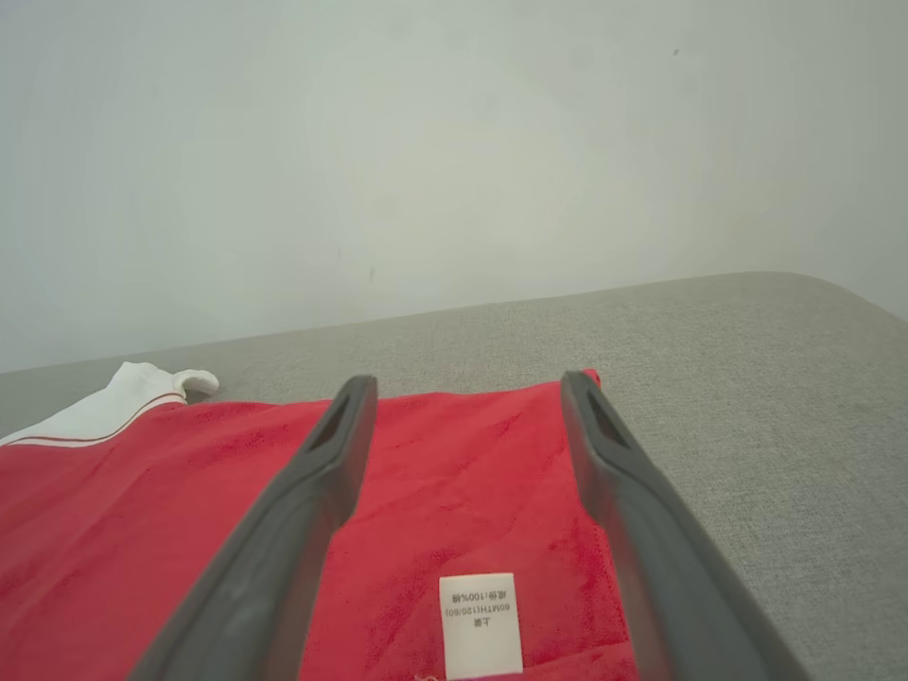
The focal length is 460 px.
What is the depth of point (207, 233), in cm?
57.7
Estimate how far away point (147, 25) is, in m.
0.472
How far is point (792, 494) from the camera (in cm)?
21.1
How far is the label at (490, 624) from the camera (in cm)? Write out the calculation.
True span: about 2.6 cm
Endpoints: (443, 629), (518, 622)
Span in the image = sqrt((518 - 443)^2 + (629 - 622)^2) = 75 px
Distance = focal length * true span / span in the image = 460 * 2.6 / 75 = 15.9 cm
